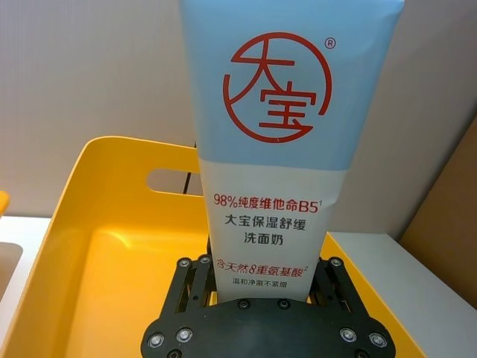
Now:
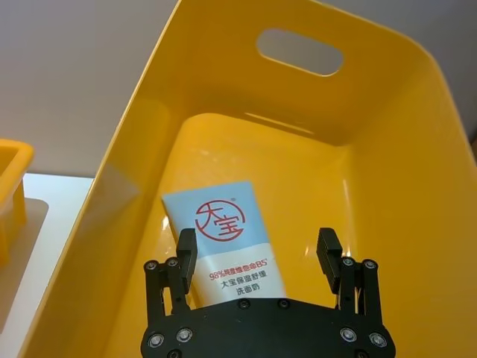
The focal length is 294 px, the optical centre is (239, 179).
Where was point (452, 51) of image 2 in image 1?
[414, 91]
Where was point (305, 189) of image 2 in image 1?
hidden
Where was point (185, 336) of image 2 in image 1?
on the gripper
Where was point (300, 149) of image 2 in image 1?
hidden
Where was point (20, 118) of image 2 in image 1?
out of view
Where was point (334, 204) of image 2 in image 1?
hidden
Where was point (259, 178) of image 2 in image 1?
hidden
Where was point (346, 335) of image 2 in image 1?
on the gripper
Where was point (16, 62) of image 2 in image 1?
out of view
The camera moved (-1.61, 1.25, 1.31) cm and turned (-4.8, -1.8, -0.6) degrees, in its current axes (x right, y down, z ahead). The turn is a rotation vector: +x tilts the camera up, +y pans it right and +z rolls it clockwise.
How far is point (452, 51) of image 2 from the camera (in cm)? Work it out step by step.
In image 1: (414, 91)
Lens distortion: small
With the camera's turn undone = (414, 91) rotated by (4.8, 1.8, 0.6) degrees = (433, 63)
Disparity in x = 433 - 452 = -19 px
Pixels from centre = 433 - 239 = 194 px
Depth = (focal length * move right - pixels from centre * move ahead) / disparity = (294 * (-1.61) - 194 * 1.31) / (-19) = (-473.34 - 254.14) / (-19) = -727.48 / (-19) = 38.3 cm
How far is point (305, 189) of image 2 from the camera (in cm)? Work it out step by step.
In image 1: hidden, so can't triangulate
Estimated depth ≈ 25.7 cm
